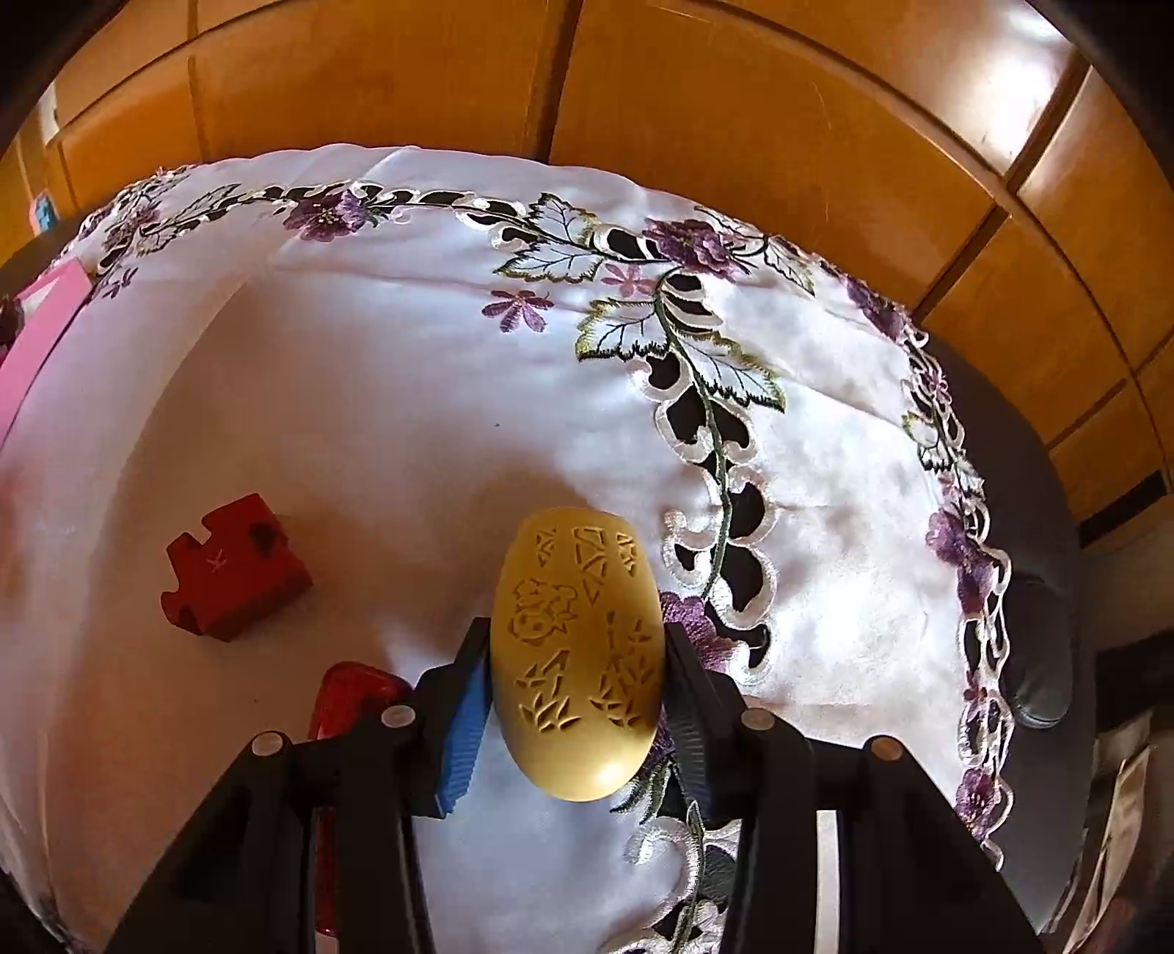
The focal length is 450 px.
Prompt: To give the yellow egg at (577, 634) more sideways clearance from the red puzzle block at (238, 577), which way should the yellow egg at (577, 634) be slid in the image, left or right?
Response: right

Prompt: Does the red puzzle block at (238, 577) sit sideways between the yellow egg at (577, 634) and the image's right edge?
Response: no

